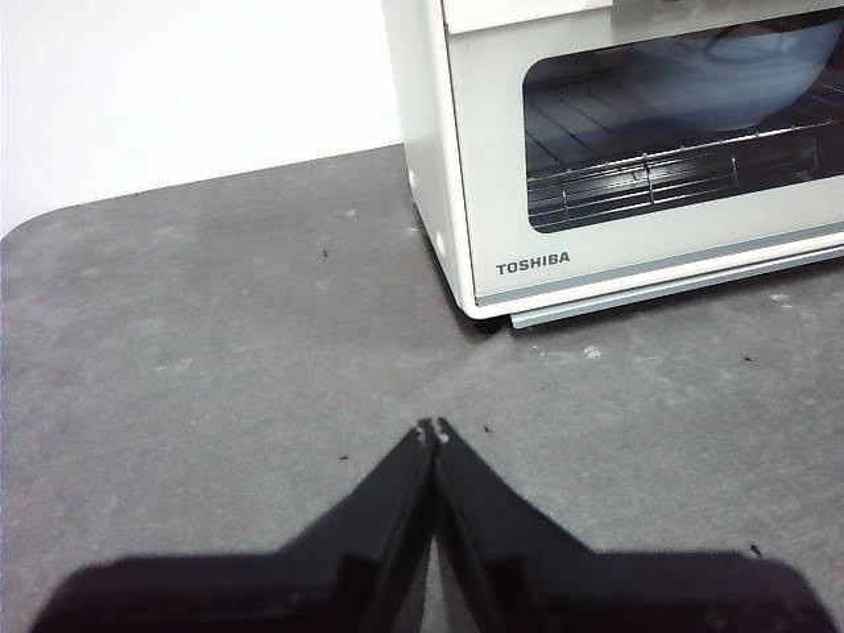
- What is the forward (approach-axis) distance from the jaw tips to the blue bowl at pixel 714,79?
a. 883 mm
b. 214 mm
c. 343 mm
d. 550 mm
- b
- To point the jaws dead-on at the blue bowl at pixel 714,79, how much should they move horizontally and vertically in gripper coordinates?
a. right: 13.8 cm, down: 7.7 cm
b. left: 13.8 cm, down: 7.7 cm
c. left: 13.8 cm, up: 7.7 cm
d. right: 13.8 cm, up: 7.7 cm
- d
